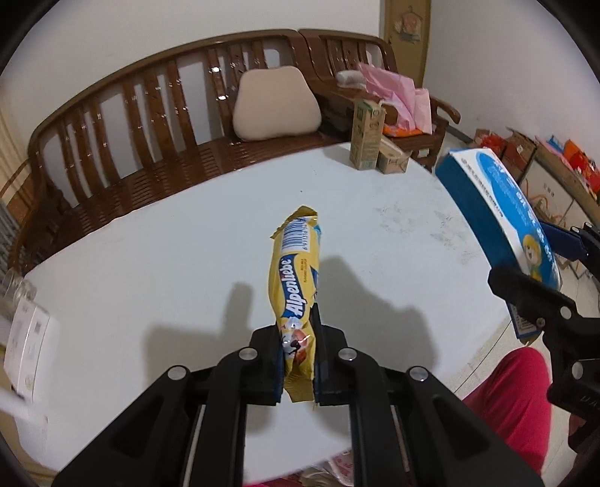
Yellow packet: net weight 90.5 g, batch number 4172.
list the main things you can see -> Yellow Alpenliebe packet, blue-and-white box, white table, small cardboard boxes, wooden bench, beige cushion, pink bag, black grippers
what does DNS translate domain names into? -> IP addresses
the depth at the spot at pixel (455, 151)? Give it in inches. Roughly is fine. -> 4
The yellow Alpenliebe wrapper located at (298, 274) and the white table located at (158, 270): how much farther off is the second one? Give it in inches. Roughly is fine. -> 7
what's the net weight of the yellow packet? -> The yellow packet's net weight is 90.5 g.
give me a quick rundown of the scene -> A black gripper holds up a packet over a large pale tabletop, and a second gripper on the right holds a box. Behind the table is a brown wooden bench with a cushion and a bag on it. Someone's leg in red clothing shows at the lower right.
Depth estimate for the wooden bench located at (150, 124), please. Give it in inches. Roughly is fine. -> 34
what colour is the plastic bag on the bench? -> Pink
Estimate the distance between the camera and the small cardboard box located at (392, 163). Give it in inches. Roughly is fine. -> 15
